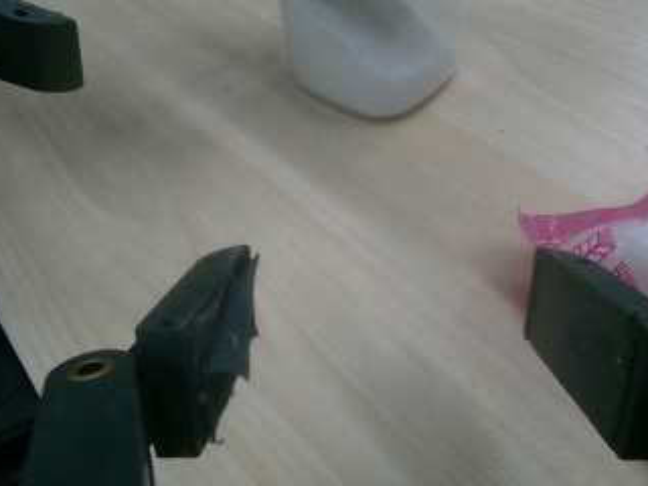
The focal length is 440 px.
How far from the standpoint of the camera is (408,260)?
0.161m

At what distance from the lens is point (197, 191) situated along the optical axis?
0.191 meters

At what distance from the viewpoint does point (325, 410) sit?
0.134m

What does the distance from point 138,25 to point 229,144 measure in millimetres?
137

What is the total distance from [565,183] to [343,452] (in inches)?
5.38

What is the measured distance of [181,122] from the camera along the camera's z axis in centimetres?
21.9

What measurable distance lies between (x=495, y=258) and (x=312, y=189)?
7.8 cm

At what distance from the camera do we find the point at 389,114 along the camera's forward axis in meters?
0.202

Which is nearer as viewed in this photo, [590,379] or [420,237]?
[590,379]

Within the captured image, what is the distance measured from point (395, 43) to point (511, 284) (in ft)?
0.364

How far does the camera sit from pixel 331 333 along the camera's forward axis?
0.148 metres

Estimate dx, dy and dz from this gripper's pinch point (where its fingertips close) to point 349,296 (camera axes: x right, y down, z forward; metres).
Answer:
(-0.006, 0.012, 0.044)

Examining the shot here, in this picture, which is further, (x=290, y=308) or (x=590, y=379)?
(x=290, y=308)

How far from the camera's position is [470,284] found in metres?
0.153

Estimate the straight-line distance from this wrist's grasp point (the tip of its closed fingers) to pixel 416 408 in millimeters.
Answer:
49

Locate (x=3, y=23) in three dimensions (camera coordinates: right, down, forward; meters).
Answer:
(-0.085, -0.059, 0.122)

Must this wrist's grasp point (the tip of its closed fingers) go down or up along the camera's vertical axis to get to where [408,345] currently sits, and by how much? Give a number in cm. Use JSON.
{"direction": "down", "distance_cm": 2.7}

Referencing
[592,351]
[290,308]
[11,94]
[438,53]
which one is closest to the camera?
[592,351]

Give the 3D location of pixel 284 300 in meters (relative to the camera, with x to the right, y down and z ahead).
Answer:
(-0.014, 0.020, 0.157)

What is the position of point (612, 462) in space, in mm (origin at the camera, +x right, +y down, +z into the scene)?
(81, 61, 118)

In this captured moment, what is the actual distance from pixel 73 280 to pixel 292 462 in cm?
10.7

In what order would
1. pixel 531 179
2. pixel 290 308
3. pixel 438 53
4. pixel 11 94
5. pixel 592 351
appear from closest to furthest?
pixel 592 351 → pixel 290 308 → pixel 531 179 → pixel 438 53 → pixel 11 94

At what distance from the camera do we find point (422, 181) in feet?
0.602

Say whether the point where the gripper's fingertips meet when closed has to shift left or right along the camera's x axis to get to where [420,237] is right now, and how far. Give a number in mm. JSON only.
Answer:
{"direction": "right", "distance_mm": 21}

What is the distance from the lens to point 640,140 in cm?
18.7

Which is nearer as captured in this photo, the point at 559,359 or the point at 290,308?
the point at 559,359

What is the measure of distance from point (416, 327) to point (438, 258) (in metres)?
0.029
